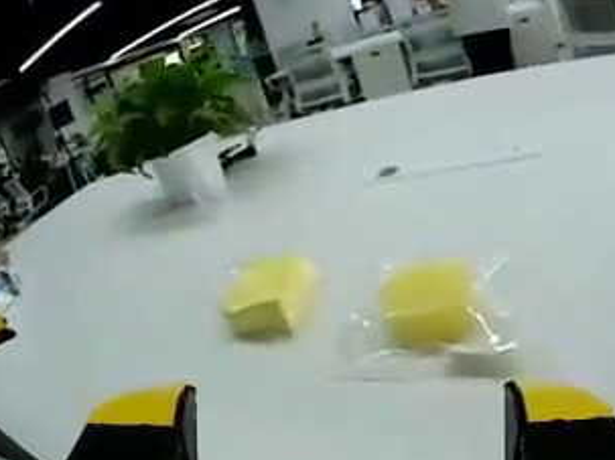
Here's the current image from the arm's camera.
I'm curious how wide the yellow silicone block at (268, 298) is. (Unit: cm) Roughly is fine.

9 cm

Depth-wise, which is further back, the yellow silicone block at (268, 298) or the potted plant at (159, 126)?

the potted plant

